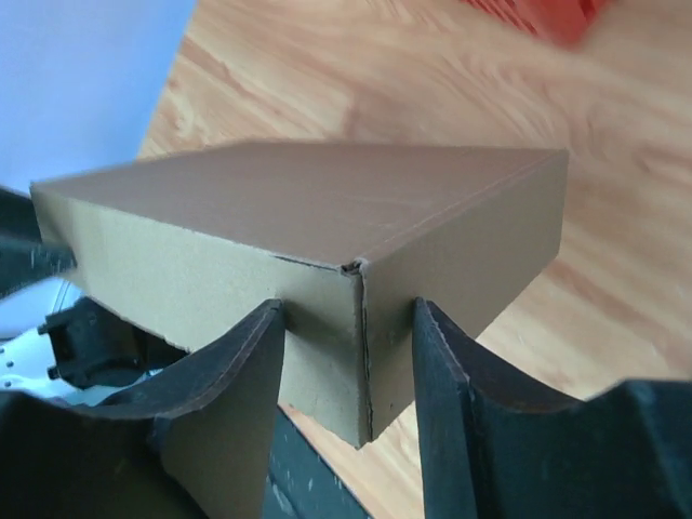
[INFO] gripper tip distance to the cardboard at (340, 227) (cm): 3
